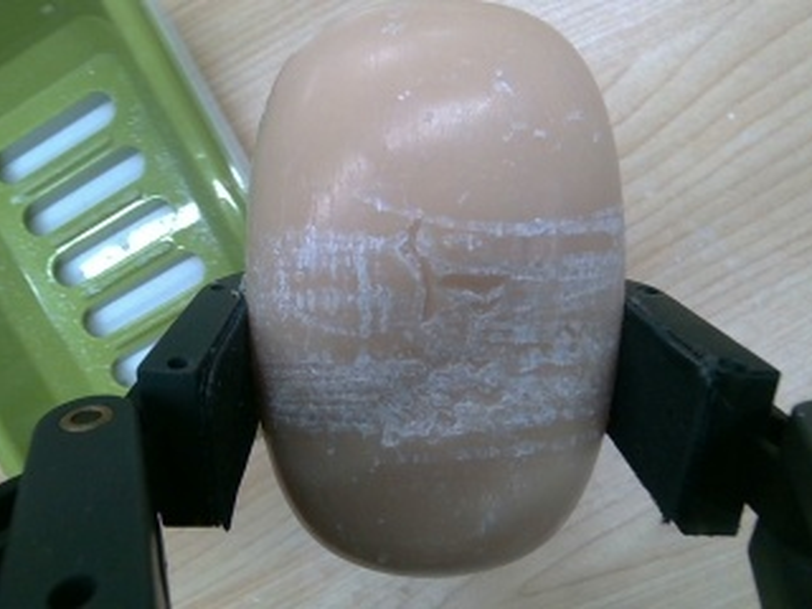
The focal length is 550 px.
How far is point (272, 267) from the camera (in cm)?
7.6
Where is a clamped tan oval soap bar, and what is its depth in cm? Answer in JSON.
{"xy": [435, 247], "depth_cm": 7.0}
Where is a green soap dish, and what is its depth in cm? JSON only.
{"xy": [39, 163], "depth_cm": 16.3}
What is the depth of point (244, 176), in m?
0.137
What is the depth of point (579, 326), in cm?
7.6
